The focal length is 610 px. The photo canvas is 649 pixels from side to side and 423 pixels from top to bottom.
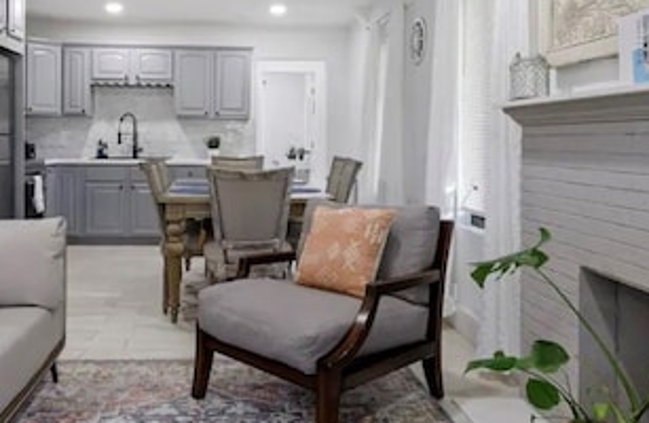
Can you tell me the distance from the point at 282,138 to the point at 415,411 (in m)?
5.06

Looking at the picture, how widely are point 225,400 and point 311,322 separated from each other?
0.69 meters

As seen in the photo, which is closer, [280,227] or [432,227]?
[432,227]

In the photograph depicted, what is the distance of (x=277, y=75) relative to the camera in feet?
23.9

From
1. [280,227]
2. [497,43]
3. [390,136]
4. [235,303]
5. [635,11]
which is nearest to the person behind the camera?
[635,11]

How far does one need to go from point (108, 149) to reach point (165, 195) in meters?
3.49

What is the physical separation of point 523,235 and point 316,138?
4645 millimetres

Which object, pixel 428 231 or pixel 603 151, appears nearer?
pixel 603 151

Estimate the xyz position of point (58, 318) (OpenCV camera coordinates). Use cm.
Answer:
(-121, 48, 272)

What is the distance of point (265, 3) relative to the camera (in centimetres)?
598

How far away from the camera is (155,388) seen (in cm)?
287

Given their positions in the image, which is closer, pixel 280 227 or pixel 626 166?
pixel 626 166

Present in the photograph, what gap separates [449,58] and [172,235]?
2078 millimetres

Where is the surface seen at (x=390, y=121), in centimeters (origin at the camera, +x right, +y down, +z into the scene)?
(55, -80, 542)

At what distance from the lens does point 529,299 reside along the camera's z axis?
2.94 meters

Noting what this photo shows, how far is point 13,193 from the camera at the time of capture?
5.08 m

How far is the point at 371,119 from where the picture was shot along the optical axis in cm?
601

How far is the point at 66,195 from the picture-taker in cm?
640

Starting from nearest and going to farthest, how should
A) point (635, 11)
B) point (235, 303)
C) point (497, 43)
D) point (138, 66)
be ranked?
point (635, 11)
point (235, 303)
point (497, 43)
point (138, 66)

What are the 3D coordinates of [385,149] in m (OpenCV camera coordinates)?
(0.52, -0.58, 5.56)

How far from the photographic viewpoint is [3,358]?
2054 mm

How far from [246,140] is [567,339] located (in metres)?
5.21

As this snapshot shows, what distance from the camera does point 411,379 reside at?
3162mm
